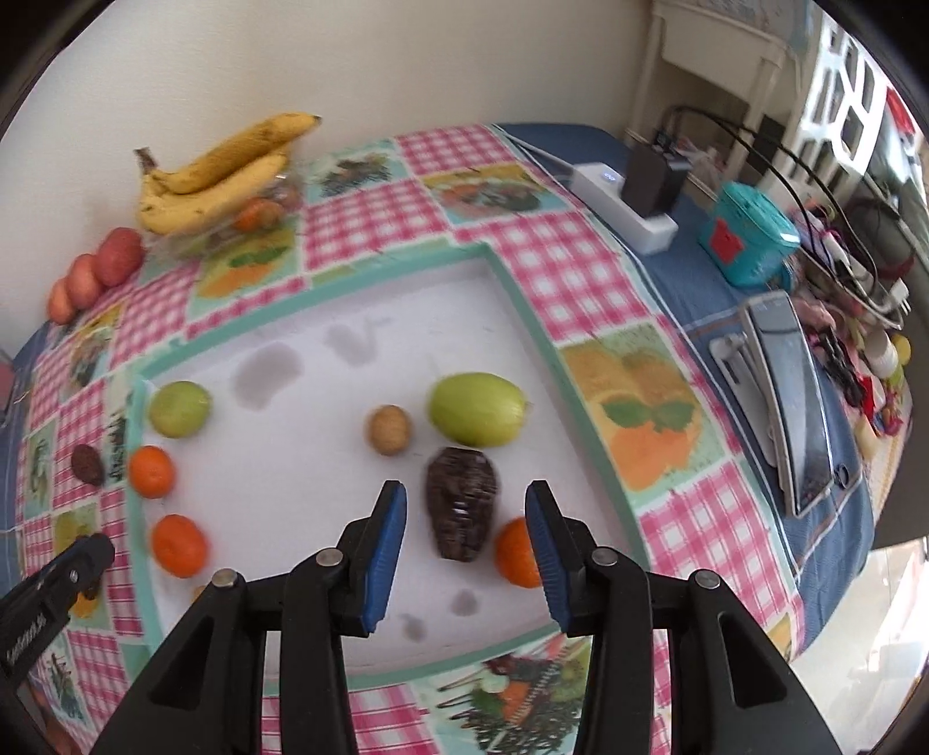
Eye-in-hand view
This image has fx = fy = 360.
The range from the camera to the dark fruit near (x=463, y=486) is 6 inches.
In camera coordinates, the tangerine near (x=179, y=543) has a depth of 5 inches.
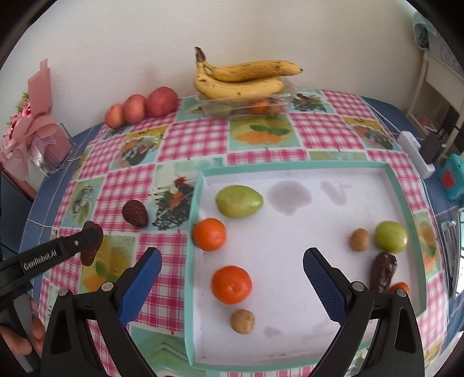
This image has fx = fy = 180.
The range from the camera to the green fruit near (x=237, y=202) is 7 inches.
